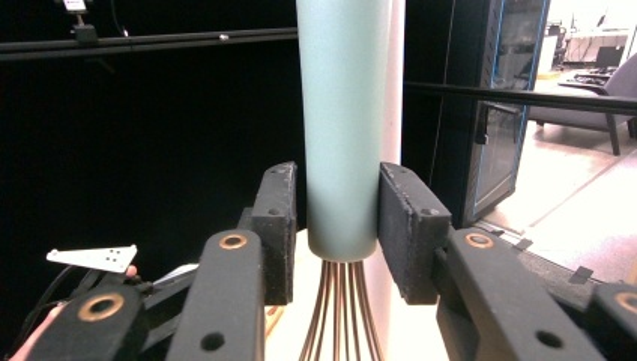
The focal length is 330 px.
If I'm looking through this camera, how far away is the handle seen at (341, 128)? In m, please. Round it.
The camera is 0.1 m from the handle seen at (341, 128).

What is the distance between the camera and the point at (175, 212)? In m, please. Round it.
That's 1.2 m.

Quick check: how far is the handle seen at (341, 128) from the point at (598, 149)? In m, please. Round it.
Roughly 3.4 m.

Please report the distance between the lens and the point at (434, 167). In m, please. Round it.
1.6 m, roughly.

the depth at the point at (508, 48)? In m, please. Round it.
1.4 m from the camera.

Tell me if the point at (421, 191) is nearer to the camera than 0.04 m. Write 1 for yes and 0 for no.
0

